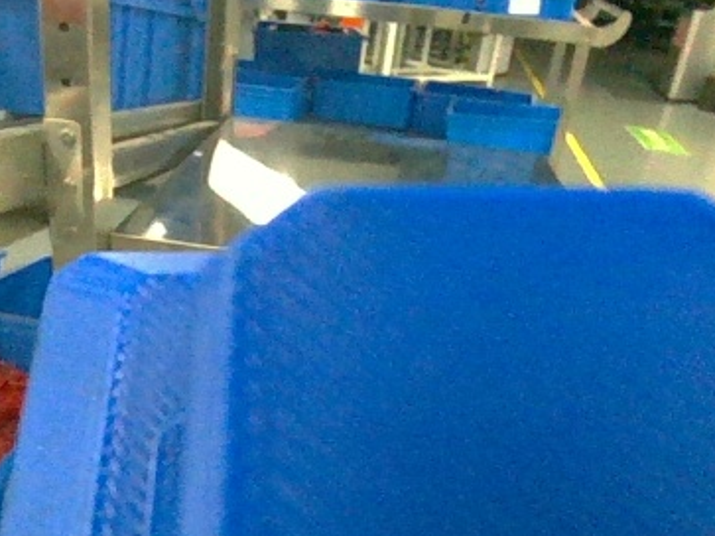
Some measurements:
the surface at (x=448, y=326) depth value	6.4 cm
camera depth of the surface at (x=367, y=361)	6.2 cm
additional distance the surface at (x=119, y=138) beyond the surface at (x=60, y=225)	20.2 cm
